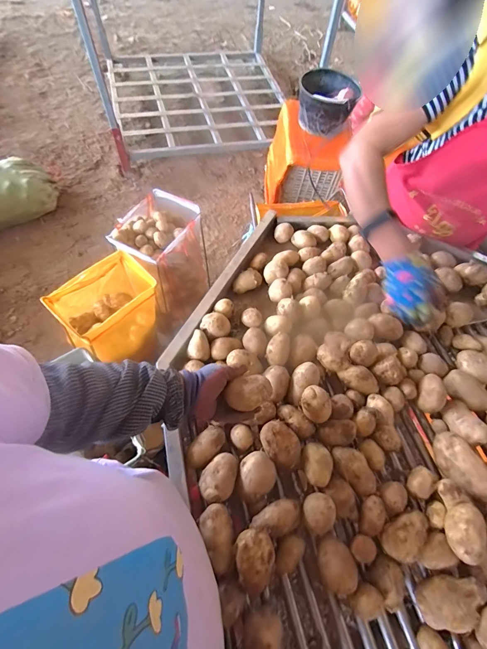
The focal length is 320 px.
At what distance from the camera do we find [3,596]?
15.7 centimetres

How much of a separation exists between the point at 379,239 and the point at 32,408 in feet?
2.071

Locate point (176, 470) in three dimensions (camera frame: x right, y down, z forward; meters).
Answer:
(-0.114, 0.248, 0.546)

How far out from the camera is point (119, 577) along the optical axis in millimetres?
210

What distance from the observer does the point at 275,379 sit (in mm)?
637

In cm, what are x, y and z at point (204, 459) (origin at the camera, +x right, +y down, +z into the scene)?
(-6.9, 24.1, 57.1)

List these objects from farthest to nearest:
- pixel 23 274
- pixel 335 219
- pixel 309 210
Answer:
1. pixel 23 274
2. pixel 309 210
3. pixel 335 219

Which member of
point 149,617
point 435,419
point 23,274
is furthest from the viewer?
point 23,274

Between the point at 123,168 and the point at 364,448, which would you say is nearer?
the point at 364,448

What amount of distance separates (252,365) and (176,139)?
2131 mm

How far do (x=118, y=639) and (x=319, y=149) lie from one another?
1848 millimetres

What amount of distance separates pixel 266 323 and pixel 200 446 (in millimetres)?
304

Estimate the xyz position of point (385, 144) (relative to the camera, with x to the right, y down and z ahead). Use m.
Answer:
(0.269, -0.341, 0.610)

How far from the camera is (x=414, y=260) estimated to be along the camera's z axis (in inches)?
23.08

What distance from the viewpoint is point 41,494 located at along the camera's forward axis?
0.202 metres

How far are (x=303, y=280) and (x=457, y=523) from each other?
56.4 centimetres

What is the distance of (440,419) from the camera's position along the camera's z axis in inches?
26.02

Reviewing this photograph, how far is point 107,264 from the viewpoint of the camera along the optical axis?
1084 millimetres

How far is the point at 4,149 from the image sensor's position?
2.203 m

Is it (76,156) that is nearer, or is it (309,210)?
(309,210)

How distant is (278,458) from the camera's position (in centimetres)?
57.0

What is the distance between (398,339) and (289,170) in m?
1.165
